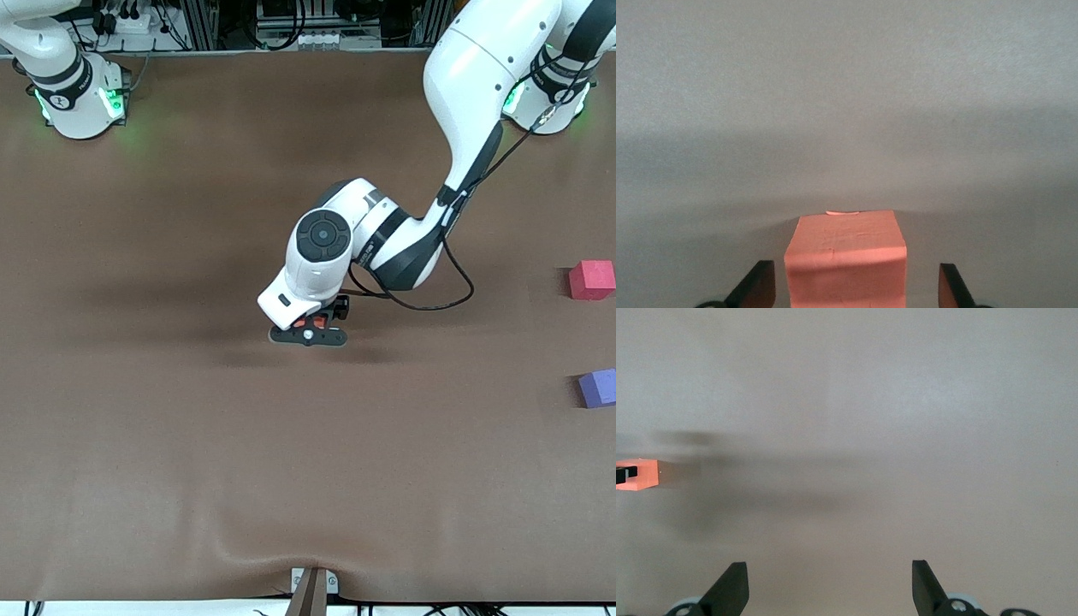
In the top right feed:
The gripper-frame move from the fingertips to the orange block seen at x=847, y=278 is 0.004 m left, 0.008 m up and 0.010 m back.
